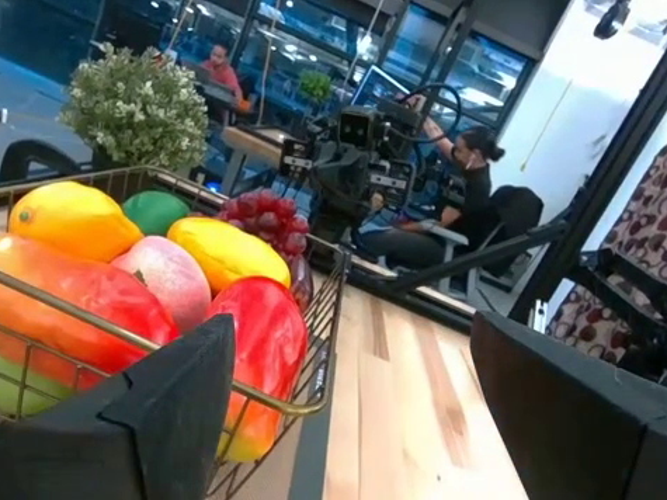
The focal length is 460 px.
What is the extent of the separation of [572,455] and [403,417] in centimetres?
39.0

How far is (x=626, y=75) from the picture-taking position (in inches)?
172.46

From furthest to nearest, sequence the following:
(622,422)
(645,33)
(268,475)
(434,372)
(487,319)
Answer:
(645,33)
(434,372)
(268,475)
(487,319)
(622,422)

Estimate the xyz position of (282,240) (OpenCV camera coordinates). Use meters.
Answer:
(-0.045, -0.008, 0.399)

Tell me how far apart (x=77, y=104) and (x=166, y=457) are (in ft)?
1.928

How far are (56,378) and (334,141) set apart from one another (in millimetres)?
457

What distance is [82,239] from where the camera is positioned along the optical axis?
253 millimetres

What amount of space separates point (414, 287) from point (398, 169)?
0.863ft

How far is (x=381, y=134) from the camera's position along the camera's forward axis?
604mm

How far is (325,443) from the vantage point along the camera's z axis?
359mm

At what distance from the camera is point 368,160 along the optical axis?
586 millimetres

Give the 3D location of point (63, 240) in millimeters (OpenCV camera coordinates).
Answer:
(-151, -5, 246)

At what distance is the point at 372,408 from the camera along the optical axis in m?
0.433

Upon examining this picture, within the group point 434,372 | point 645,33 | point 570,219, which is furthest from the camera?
point 645,33

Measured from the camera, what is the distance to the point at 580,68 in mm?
4419

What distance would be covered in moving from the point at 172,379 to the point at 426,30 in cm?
509.1

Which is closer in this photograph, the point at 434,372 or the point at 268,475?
the point at 268,475

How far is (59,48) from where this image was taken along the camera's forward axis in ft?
14.906

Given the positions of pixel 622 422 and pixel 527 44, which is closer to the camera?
pixel 622 422

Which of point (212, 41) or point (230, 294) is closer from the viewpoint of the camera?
point (230, 294)

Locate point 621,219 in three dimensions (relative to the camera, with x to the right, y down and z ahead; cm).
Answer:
(230.6, -24.1, 374.3)

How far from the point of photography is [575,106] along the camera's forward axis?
448.6 centimetres

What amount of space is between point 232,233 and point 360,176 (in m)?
0.268
